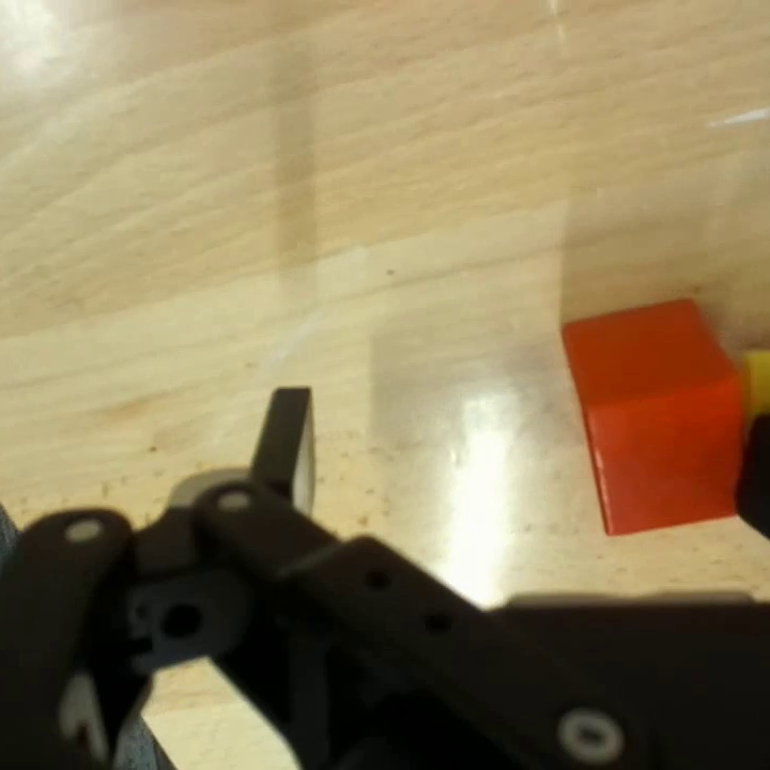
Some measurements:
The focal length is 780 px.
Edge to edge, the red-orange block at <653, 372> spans 0.03 m.
